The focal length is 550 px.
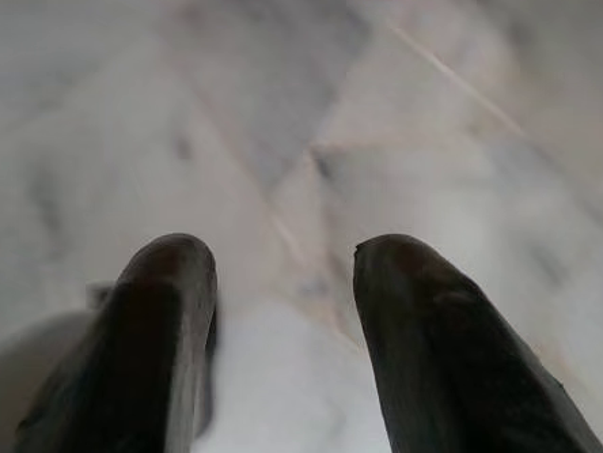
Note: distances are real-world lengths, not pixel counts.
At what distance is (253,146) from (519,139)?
307 millimetres

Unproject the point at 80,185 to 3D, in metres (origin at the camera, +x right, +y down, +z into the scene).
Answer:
(-0.252, -0.047, 0.605)

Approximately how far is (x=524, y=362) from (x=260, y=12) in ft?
2.026

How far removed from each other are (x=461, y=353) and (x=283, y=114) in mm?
575

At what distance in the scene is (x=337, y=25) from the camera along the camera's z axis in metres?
0.629

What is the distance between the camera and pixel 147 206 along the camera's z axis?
0.611m

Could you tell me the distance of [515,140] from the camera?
64.9cm

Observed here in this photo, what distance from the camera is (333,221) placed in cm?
62.9

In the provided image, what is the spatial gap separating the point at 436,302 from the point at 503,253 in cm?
61.4

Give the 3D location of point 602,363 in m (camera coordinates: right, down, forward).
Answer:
(0.346, 0.158, 0.662)

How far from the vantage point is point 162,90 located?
611 mm

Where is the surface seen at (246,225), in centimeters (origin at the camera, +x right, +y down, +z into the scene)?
(-6.3, -0.2, 62.0)

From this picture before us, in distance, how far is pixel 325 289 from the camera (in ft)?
2.061

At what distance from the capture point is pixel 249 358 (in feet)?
2.039

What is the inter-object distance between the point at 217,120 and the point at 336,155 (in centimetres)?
14.0

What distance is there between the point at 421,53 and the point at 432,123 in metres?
0.081

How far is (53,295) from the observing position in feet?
1.984

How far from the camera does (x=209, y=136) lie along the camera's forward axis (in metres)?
0.615
